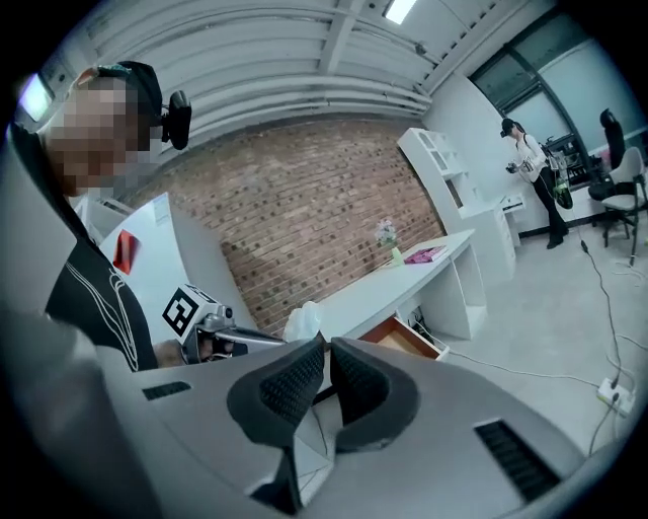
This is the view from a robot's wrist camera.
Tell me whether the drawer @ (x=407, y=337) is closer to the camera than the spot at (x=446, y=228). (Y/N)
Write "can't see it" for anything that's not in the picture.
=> Y
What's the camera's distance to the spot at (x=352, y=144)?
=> 1.46 meters
